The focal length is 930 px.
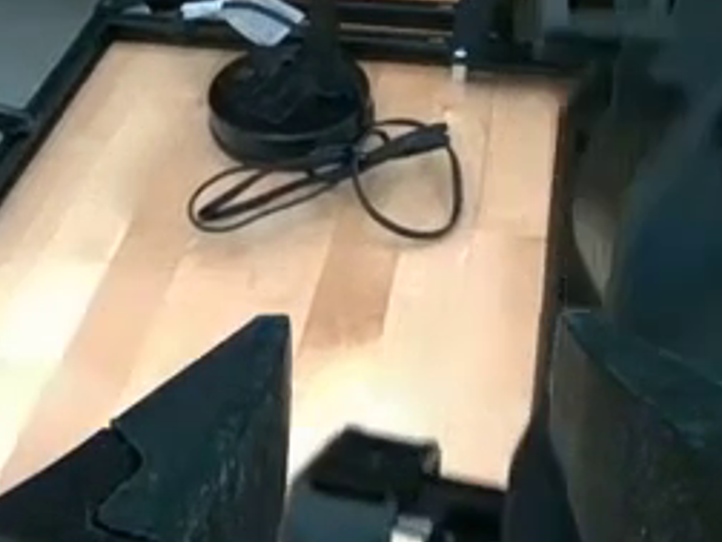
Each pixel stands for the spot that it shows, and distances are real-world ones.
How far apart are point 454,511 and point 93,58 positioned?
0.626 meters

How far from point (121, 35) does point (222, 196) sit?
246 millimetres

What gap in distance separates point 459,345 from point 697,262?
1.397ft

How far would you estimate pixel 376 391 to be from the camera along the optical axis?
545mm

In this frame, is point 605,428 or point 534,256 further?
point 534,256

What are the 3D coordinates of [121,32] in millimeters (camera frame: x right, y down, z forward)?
(-212, -211, 805)

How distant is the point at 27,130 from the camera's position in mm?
690

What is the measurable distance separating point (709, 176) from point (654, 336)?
0.026 meters

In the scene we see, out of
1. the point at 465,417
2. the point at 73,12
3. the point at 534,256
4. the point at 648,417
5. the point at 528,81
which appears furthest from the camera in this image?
the point at 73,12

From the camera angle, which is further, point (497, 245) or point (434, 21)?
point (434, 21)

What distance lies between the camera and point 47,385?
0.553m

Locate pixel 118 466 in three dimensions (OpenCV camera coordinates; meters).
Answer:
(-0.017, 0.014, 0.068)

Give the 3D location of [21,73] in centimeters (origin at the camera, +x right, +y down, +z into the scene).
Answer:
(-83.8, -48.8, 224.0)

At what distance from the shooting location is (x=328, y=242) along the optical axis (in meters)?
0.631

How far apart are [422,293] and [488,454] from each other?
121mm

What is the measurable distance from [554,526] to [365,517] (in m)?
0.082

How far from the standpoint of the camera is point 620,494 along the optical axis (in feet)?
0.288

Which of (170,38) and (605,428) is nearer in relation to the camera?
(605,428)

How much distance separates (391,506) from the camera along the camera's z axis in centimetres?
25.4

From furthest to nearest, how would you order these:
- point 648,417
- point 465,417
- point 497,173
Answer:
point 497,173, point 465,417, point 648,417

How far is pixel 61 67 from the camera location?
75.3 centimetres

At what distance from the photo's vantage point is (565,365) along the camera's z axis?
10.2 centimetres

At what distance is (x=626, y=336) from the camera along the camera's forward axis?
0.324 ft
